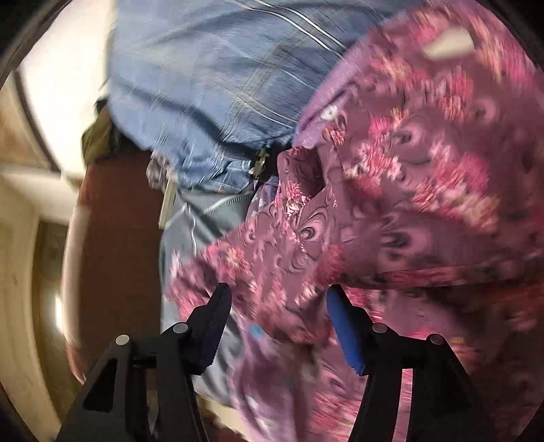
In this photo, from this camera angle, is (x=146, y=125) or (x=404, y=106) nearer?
(x=404, y=106)

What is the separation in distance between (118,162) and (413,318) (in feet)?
2.551

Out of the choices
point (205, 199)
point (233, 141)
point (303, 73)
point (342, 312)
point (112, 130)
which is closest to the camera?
point (342, 312)

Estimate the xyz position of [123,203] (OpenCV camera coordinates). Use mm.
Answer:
(-468, -88, 511)

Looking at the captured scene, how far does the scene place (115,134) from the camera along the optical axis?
0.465 m

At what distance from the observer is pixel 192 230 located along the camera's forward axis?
14.82 inches

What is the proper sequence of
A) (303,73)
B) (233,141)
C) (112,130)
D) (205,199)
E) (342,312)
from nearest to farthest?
1. (342,312)
2. (303,73)
3. (233,141)
4. (205,199)
5. (112,130)

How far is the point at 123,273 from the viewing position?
1.565 ft

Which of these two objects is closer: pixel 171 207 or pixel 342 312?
pixel 342 312

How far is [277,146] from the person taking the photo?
11.82 inches

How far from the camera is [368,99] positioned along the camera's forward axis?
129 mm

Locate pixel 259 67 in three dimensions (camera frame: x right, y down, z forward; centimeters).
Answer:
(-2.0, -20.8, 20.3)

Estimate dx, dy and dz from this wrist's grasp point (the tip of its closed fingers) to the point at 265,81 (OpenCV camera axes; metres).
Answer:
(-0.015, -0.233, 0.092)

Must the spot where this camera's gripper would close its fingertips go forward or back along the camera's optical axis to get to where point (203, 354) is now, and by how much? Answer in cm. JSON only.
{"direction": "back", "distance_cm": 6.5}

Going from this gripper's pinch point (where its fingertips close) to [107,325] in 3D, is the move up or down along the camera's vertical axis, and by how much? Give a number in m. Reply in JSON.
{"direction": "down", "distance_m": 0.230}

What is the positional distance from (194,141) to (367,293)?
0.374 m

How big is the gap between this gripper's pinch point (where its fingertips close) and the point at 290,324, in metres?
0.052

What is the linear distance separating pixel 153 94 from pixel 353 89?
342 millimetres

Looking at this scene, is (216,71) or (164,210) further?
(164,210)

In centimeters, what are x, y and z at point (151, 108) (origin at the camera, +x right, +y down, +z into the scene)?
(-24.1, -24.0, 29.9)

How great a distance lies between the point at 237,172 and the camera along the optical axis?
36.6 cm

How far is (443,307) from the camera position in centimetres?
8.1

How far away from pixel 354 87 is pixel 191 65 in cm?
23.8

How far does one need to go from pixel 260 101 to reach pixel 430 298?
29.4cm

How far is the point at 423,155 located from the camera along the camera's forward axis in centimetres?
8.7

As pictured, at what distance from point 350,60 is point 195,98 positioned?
0.250m

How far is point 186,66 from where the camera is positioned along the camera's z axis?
218 millimetres
